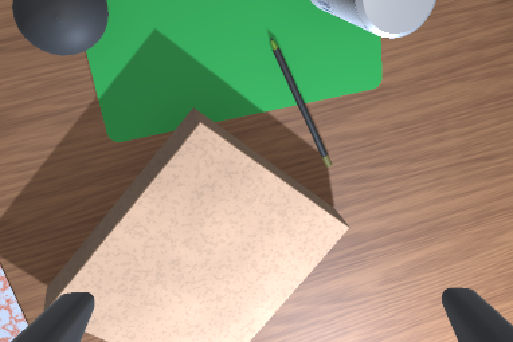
1. From the TCP, which is closer: the ball or the pen?
the ball
2. how much distance between gripper fingers and the box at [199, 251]
42.1 cm
3. Does the hand's line of travel pass point [316, 54] at a distance of 2 cm or less?
no
4. Figure out whether point [122, 146] lies left or right of the hand.
left
